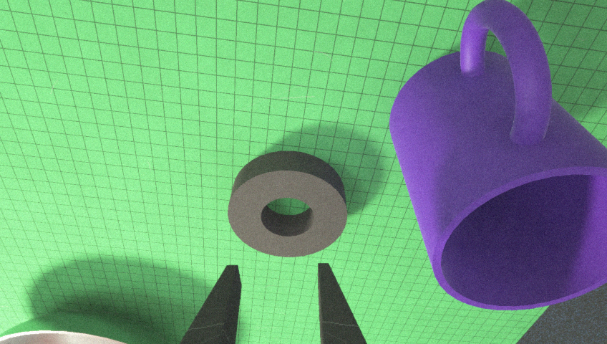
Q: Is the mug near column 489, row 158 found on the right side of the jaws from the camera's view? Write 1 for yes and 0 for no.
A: 1
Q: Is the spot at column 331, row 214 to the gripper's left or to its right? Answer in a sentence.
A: Relative to the gripper, the spot at column 331, row 214 is on the right.
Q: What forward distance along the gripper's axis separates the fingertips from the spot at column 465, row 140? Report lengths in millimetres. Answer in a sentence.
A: Along the tool axis, the spot at column 465, row 140 sits beyond the tool tip by 28 mm.
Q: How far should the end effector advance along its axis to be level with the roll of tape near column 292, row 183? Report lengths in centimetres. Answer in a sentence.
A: Ignoring sideways offset, the roll of tape near column 292, row 183 is ahead of the fingertips along the approach axis by 7.8 cm.
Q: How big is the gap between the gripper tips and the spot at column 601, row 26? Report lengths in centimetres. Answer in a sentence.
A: From the end effector fingertips to the spot at column 601, row 26 it is 18.6 cm.
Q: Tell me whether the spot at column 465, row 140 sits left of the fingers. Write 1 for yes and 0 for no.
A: 0
